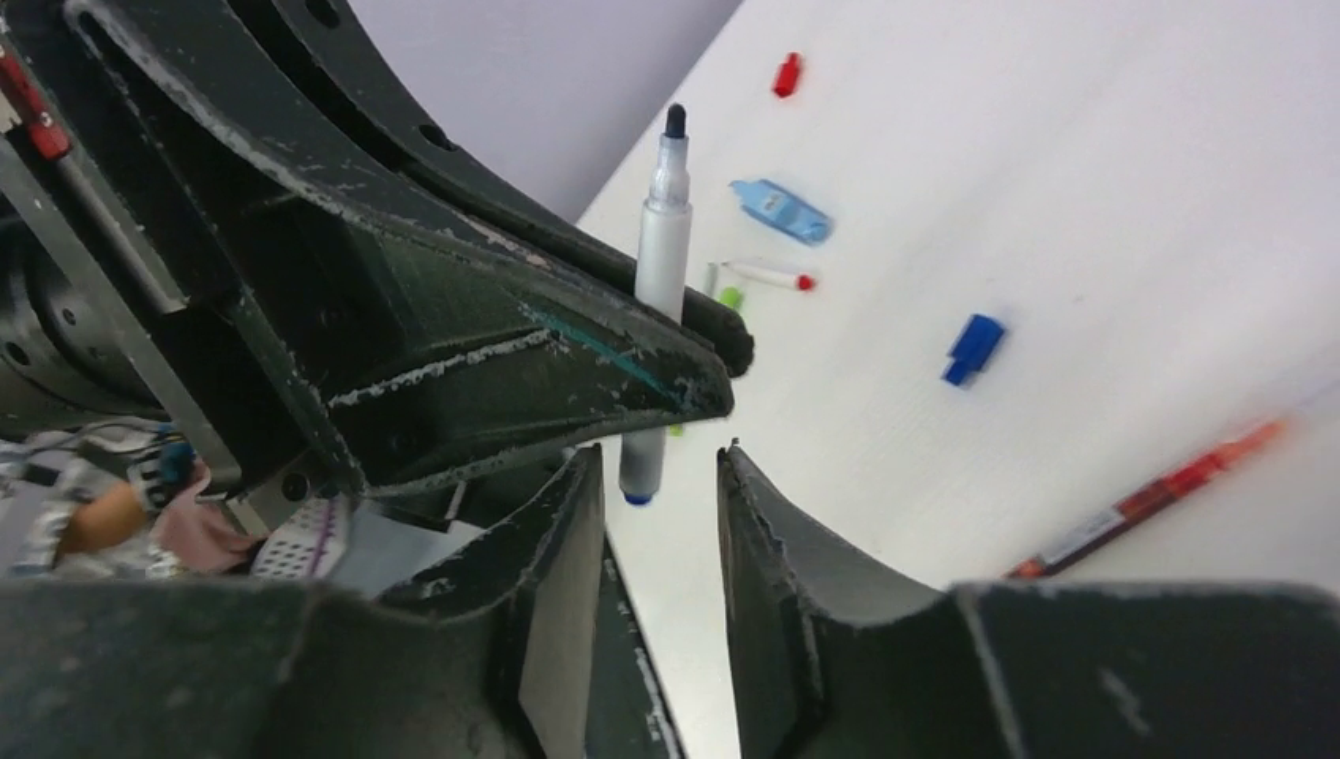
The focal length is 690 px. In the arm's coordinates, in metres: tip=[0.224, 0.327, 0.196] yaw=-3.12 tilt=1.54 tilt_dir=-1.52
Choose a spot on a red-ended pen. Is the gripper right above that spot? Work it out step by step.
Red-ended pen: at (1189, 478)
Going straight down, the gripper lands at: (659, 458)
Error right in the image ≈ 0.075 m
Error up in the image ≈ 0.033 m, ignoring height (the point only appears below the landing spot because of the viewpoint)
Image right, in the arm's axes = (cos(yaw), sin(yaw)) = (cos(-3.12), sin(-3.12)) = (-1.000, -0.022)
Image up, in the arm's axes = (-sin(yaw), cos(yaw)) = (0.022, -1.000)
Move = error right × image right + error up × image up = 0.075 × (-1.000, -0.022) + 0.033 × (0.022, -1.000) = (-0.074, -0.035) m
Goal = tip + move = (0.224, 0.327) + (-0.074, -0.035) = (0.150, 0.292) m
Length of the move = √((-0.074)² + (-0.035)²) = 0.082 m
Lined up (within 0.02 m)? 0.082 ≥ 0.02, so no
